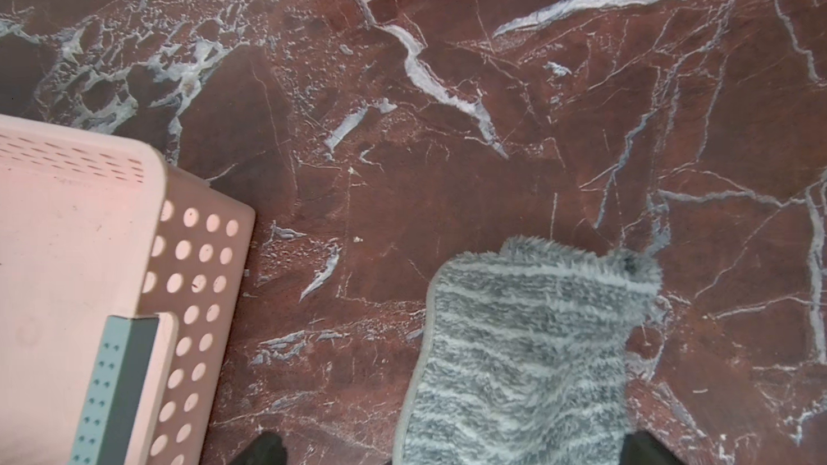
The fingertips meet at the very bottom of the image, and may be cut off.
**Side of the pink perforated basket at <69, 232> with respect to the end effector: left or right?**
Left.

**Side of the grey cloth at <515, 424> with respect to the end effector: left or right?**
Right.

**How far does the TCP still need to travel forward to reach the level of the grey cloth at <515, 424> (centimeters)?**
Approximately 4.6 centimeters.

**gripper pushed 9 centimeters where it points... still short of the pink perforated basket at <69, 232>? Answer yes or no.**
Yes.

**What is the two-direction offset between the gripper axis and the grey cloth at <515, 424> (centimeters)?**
Right: 2.5 centimeters and down: 4.9 centimeters.

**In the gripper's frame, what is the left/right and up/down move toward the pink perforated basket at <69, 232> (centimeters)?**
Left: 25.0 centimeters and down: 2.1 centimeters.

